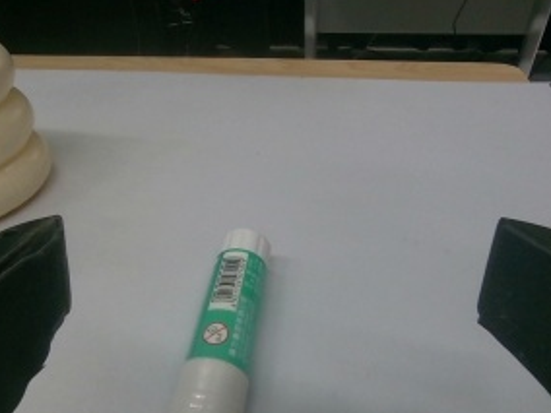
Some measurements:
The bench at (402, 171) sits 10.9 inches from the camera.
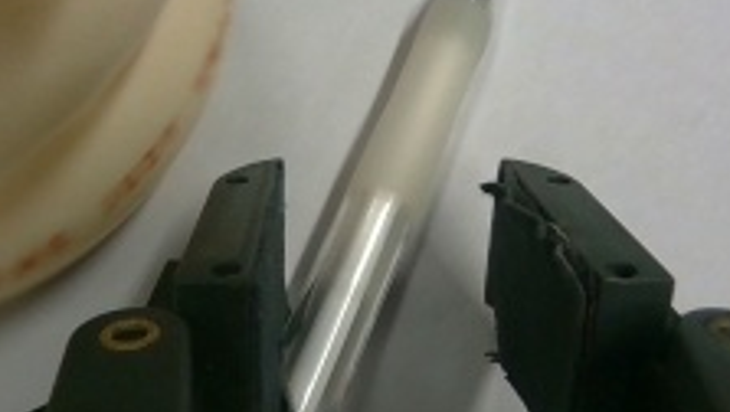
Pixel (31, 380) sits 4.0 inches from the camera.
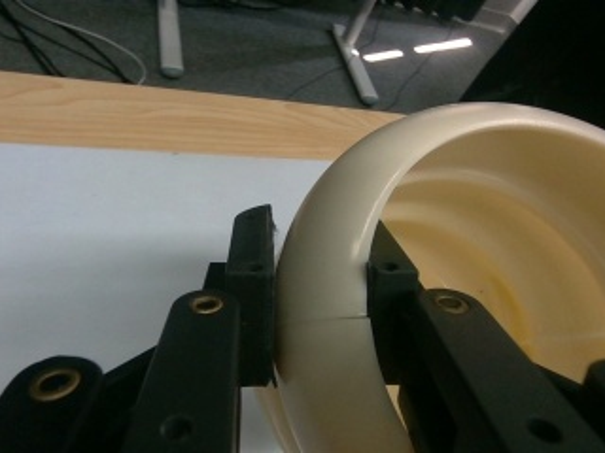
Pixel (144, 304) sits 8.6 inches from the camera.
